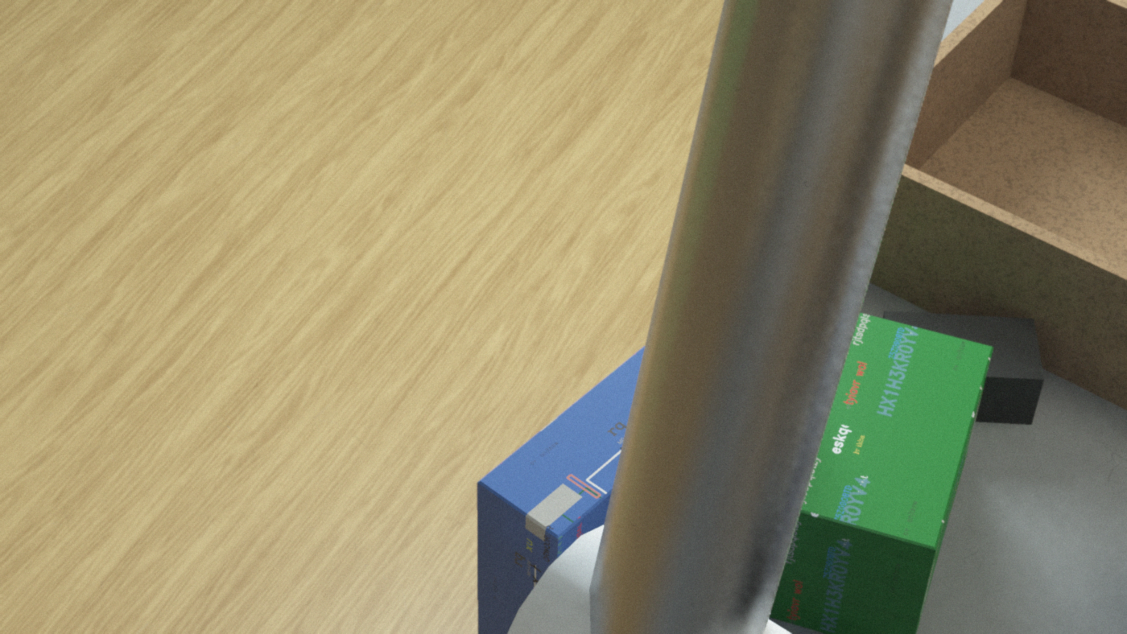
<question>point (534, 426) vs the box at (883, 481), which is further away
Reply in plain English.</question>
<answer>The more distant is point (534, 426).</answer>
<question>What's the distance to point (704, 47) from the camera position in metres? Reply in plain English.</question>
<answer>It's roughly 2.30 m from the lens.</answer>
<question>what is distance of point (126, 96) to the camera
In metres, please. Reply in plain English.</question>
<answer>Roughly 2.21 m from the viewpoint.</answer>
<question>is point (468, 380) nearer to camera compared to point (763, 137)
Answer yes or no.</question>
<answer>no</answer>
